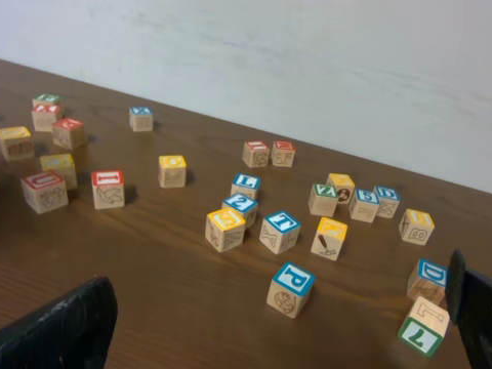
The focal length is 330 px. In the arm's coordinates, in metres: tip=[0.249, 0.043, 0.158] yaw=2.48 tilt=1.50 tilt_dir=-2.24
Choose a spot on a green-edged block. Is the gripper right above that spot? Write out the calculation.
Green-edged block: at (416, 334)
Going straight down, the gripper lands: below the image
Error right in the image ≈ 0.147 m
Error up in the image ≈ 0.122 m
Image right, in the arm's axes = (cos(yaw), sin(yaw)) = (cos(2.48), sin(2.48)) = (-0.789, 0.614)
Image up, in the arm's axes = (-sin(yaw), cos(yaw)) = (-0.614, -0.789)
Move = error right × image right + error up × image up = 0.147 × (-0.789, 0.614) + 0.122 × (-0.614, -0.789) = (-0.191, -0.006) m
New position = tip + move = (0.249, 0.043) + (-0.191, -0.006) = (0.058, 0.037) m
Distance to move = √((-0.191)² + (-0.006)²) = 0.191 m
Lined up (within 0.02 m)? 0.191 ≥ 0.02, so no
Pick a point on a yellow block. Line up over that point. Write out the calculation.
Yellow block: at (332, 229)
Going straight down, the gripper lands: below the image
Error right in the image ≈ 0.080 m
Error up in the image ≈ 0.227 m
Image right, in the arm's axes = (cos(yaw), sin(yaw)) = (cos(2.48), sin(2.48)) = (-0.789, 0.614)
Image up, in the arm's axes = (-sin(yaw), cos(yaw)) = (-0.614, -0.789)
Move = error right × image right + error up × image up = 0.080 × (-0.789, 0.614) + 0.227 × (-0.614, -0.789) = (-0.202, -0.130) m
New position = tip + move = (0.249, 0.043) + (-0.202, -0.130) = (0.047, -0.087) m
Distance to move = √((-0.202)² + (-0.130)²) = 0.240 m
Lined up before the move (within 0.02 m)? 0.240 ≥ 0.02, so no
